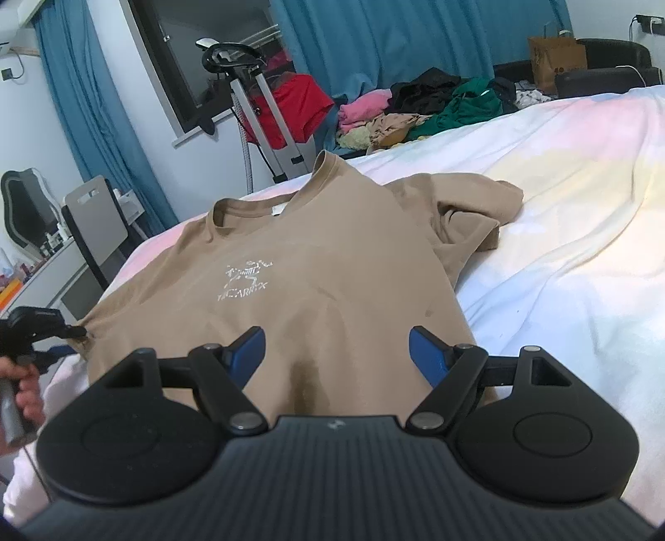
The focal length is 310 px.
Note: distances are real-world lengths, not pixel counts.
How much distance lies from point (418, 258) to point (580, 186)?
22.0cm

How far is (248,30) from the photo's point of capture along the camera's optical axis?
129.9 cm

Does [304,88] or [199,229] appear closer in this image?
[199,229]

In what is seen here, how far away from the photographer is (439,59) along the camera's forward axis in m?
1.25

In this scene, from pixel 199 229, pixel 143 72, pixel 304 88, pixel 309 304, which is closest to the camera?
pixel 309 304

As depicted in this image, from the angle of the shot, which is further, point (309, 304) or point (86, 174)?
point (86, 174)

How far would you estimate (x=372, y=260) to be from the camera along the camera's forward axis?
0.25 meters

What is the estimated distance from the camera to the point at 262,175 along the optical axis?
1620 mm

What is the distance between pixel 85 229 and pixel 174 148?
2.515 ft

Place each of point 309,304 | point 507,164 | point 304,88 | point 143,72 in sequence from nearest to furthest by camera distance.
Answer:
point 309,304 < point 507,164 < point 304,88 < point 143,72

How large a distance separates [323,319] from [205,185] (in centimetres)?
168.9

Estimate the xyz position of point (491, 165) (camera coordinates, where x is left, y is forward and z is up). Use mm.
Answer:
(-196, 346, 120)

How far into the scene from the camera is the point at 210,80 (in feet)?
4.74

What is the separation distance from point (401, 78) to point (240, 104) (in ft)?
2.73

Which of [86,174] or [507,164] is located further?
[86,174]

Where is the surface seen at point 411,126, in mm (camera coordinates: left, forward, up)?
(-270, 1038, 489)

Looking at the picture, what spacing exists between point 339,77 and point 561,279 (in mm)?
1397

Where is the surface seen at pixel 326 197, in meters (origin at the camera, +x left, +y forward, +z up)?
(0.014, 0.389, 0.080)

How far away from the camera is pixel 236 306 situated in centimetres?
28.2

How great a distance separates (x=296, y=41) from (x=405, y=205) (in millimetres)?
1293

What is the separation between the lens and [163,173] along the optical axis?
1.61 m

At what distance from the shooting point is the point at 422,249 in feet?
0.76

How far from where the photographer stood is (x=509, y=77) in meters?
1.20
